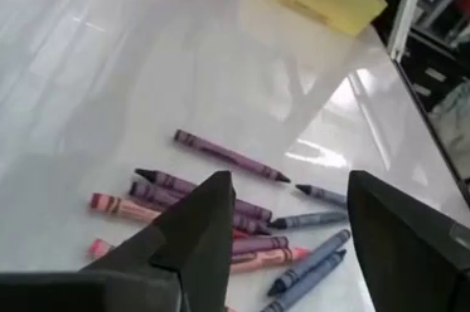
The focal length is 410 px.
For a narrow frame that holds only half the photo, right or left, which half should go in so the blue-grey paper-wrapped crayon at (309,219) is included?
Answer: right
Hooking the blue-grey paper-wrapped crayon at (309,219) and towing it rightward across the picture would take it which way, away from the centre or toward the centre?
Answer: away from the centre
